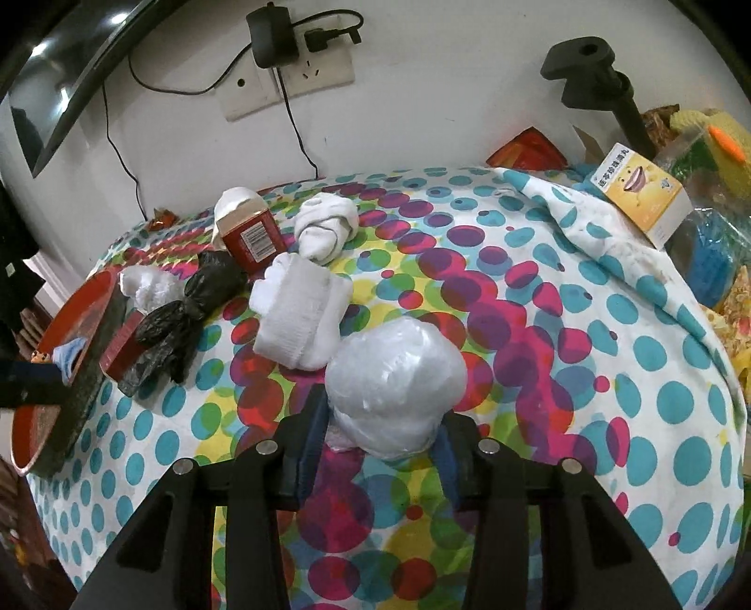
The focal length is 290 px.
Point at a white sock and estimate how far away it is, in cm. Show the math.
Pixel: (301, 301)
Endpoints: (275, 361), (317, 266)
Size in the image = √((317 - 275)² + (361 - 266)²) = 104 px
Physical size ≈ 5.2 cm
Depth = focal length × physical size / size in the image = 290 × 5.2 / 104 = 14.5 cm
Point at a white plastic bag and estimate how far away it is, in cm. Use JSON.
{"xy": [394, 377], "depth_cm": 8.9}
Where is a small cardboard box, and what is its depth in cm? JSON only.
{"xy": [251, 236], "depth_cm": 20.5}
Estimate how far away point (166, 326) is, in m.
0.166
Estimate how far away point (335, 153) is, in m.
0.297
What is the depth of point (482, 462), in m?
0.070
